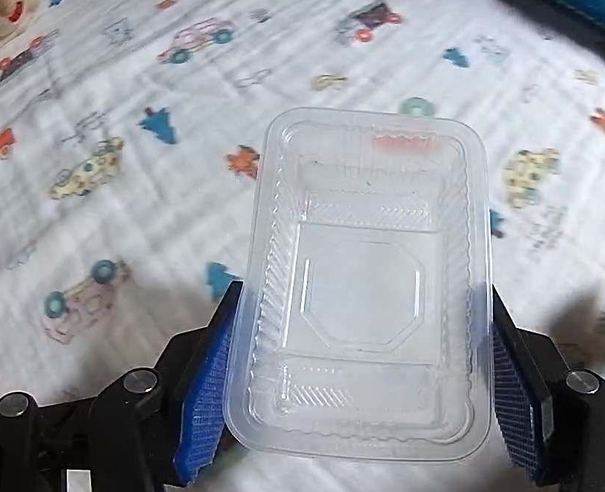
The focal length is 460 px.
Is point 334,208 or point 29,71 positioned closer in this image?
point 334,208

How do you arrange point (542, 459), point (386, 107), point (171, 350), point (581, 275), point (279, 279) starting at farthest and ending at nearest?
point (386, 107) > point (581, 275) > point (279, 279) > point (171, 350) > point (542, 459)

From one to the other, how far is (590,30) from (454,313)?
30.9 centimetres

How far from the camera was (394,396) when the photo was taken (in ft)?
0.365

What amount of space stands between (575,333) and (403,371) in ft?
0.423

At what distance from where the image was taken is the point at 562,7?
286 millimetres

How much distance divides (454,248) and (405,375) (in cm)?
3.7

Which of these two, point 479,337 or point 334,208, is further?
point 334,208

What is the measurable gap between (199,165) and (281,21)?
0.121 meters

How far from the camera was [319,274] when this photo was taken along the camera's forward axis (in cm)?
12.7

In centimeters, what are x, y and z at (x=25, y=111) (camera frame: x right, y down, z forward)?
(-18.3, -7.7, 24.8)

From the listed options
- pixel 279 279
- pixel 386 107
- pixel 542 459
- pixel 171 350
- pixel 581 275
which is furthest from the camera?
pixel 386 107

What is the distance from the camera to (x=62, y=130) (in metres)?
0.241

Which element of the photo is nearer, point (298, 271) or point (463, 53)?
point (298, 271)

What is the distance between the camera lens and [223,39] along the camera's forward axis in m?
0.271

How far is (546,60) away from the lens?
263 mm

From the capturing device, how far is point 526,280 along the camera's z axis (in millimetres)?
203

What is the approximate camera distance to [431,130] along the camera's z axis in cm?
12.4

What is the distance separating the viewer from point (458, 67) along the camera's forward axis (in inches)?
10.22

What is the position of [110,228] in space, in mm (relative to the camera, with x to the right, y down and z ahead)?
(-97, -6, 217)

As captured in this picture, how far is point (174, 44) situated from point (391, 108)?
0.481 feet

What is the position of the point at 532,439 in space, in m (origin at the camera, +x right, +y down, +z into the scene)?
(0.039, 0.036, 0.069)

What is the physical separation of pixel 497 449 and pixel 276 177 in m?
0.148
